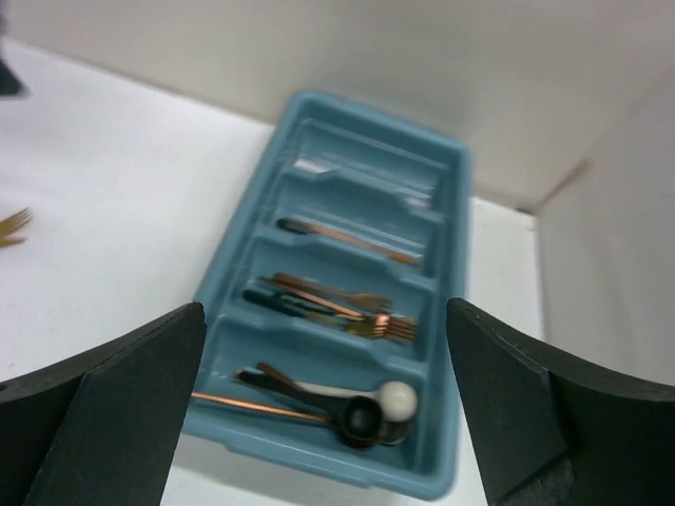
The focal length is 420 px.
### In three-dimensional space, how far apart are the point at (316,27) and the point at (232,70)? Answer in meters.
I get 0.162 m.

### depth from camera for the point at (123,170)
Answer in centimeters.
The depth is 59.9 cm.

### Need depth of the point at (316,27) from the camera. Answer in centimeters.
About 57.1 cm from the camera.

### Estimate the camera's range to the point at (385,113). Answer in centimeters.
Its depth is about 66.3 cm.

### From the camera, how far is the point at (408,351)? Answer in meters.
Approximately 0.536 m.

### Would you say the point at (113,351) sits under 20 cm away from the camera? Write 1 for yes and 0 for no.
1

